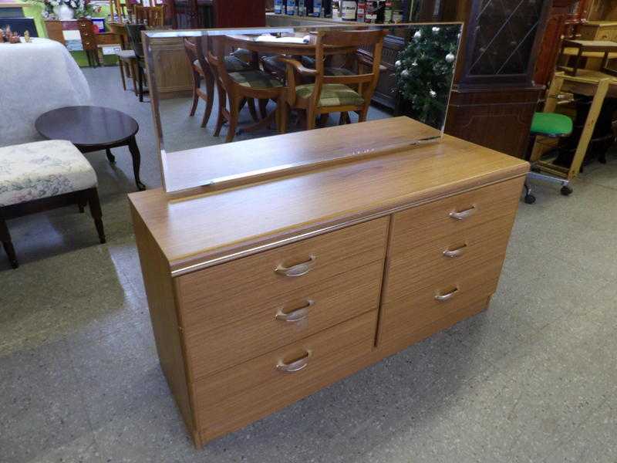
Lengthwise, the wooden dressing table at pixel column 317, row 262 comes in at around 3.9 ft.
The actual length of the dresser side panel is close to 2.3 ft.
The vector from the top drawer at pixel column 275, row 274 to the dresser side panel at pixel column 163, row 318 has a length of 1.2 ft.
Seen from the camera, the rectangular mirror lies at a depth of 6.3 ft.
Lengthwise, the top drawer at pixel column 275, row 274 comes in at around 1.9 ft.
